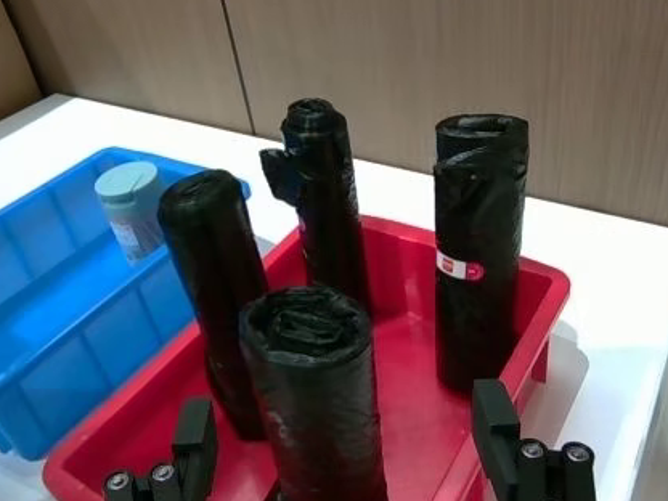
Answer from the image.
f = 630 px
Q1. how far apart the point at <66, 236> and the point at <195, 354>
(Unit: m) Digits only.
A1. 0.252

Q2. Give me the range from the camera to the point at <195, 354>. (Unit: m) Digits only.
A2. 0.358

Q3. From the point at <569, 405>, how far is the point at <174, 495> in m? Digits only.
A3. 0.295

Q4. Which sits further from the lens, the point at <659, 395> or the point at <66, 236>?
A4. point at <66, 236>

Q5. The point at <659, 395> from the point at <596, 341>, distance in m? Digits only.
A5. 0.172

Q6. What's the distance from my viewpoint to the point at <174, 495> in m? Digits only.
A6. 0.137

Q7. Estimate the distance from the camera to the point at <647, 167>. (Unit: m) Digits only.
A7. 0.470

